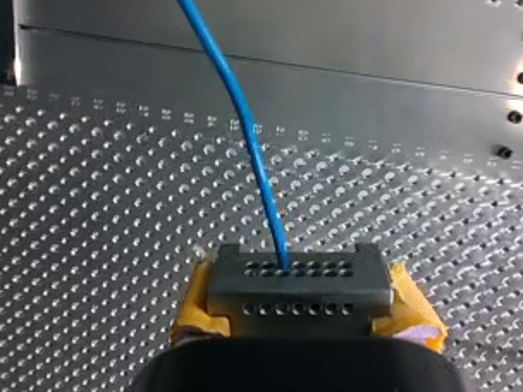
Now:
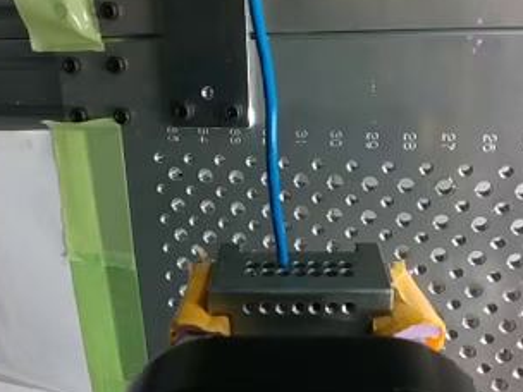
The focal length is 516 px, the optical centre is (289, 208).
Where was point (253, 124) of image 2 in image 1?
[21, 83]
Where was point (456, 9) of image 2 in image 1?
[143, 30]
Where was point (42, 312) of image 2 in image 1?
out of view
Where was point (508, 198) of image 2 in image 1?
[178, 149]
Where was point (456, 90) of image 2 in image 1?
[146, 79]
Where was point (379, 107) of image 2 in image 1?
[101, 83]
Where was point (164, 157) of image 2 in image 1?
out of view
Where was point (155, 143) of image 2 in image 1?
out of view
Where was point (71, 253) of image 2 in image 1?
out of view
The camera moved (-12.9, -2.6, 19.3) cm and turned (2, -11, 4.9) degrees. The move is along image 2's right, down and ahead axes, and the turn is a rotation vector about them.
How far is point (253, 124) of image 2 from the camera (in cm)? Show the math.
Same point in image 1: (21, 83)
Lens distortion: small
Corrected for the turn = (21, 83) rotated by (-2, 11, -4.9) degrees = (130, 128)
Disparity in x = 130 − 253 = -123 px
Pixels from centre = 130 − 289 = -159 px
Depth = (focal length × move right − pixels from centre × move ahead) / disparity = (516 × (-12.9) − (-159) × 19.3) / (-123) = (-6656.4 − (-3068.7)) / (-123) = -3587.7 / (-123) = 29.2 cm
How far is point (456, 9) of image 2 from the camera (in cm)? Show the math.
Same point in image 1: (143, 30)
Lens distortion: small
Corrected for the turn = (143, 30) rotated by (-2, 11, -4.9) degrees = (234, 64)
Disparity in x = 234 − 456 = -222 px
Pixels from centre = 234 − 289 = -55 px
Depth = (focal length × move right − pixels from centre × move ahead) / disparity = (516 × (-12.9) − (-55) × 19.3) / (-222) = (-6656.4 − (-1061.5)) / (-222) = -5594.9 / (-222) = 25.2 cm
